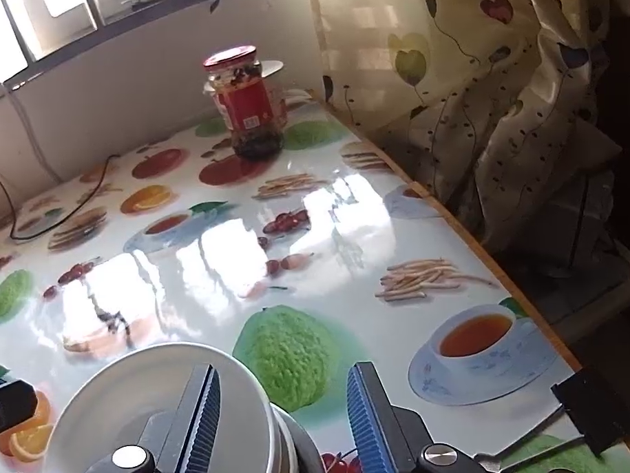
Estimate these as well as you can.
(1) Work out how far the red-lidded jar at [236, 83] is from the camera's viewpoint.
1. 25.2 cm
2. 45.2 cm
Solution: 2
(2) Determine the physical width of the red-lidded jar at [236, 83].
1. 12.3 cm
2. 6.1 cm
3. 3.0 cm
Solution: 2
